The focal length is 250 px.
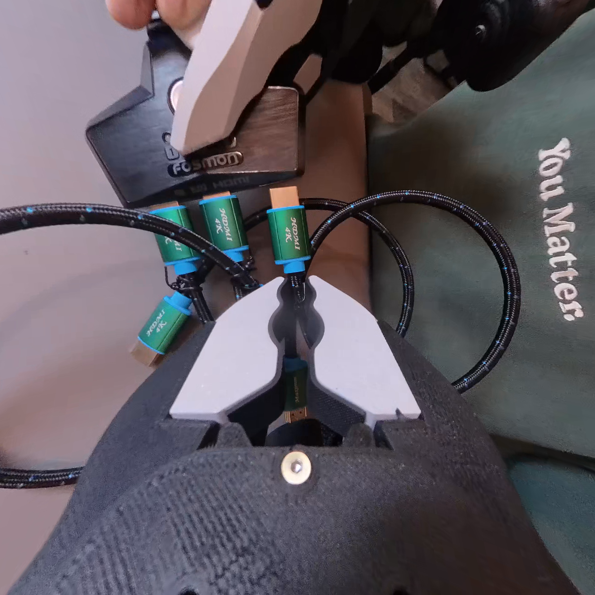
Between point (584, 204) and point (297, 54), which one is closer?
point (297, 54)

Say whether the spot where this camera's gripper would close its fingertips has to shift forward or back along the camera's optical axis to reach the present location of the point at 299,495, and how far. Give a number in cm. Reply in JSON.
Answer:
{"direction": "back", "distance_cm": 9.8}

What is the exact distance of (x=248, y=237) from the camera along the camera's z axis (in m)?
0.18

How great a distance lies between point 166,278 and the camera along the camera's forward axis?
14.8cm

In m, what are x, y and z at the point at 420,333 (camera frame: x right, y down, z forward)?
(0.115, 0.033, 0.234)

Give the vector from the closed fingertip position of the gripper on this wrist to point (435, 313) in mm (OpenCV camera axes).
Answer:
(125, 23, 80)

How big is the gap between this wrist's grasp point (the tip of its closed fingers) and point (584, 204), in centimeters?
20.2

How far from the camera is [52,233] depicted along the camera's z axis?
12.1 centimetres

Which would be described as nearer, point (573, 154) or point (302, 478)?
point (302, 478)

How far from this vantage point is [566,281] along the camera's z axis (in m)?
0.17

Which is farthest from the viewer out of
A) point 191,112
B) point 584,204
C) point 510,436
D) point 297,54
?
point 510,436

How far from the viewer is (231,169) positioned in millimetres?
113

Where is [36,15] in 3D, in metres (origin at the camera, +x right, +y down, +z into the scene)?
(-0.127, -0.137, 0.121)

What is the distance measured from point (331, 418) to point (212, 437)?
0.03 metres

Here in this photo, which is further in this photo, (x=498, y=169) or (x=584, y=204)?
(x=498, y=169)

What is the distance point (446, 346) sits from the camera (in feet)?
0.73

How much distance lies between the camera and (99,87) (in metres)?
0.14

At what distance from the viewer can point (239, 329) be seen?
0.300ft

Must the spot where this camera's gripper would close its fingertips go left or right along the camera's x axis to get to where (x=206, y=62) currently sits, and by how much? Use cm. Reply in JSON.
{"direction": "left", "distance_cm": 3.1}

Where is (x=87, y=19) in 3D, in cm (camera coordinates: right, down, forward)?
(-11.2, -14.8, 13.3)

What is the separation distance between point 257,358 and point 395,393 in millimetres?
42

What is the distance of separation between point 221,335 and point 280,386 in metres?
0.03

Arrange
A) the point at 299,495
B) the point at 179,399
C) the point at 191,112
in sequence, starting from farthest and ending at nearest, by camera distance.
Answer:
the point at 191,112, the point at 179,399, the point at 299,495

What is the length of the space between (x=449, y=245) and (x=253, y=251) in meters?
0.17

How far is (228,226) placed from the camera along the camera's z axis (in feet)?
0.39

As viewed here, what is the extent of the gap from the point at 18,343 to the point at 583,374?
328mm

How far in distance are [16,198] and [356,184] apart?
0.24 m
